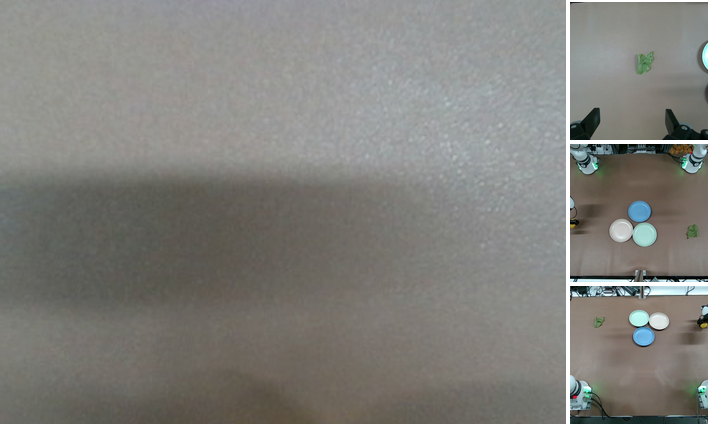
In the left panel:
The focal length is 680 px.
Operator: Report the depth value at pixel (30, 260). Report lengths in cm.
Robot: about 16.0 centimetres
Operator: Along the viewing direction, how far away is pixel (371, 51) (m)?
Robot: about 0.153 metres
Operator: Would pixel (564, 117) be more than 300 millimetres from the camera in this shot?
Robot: nope
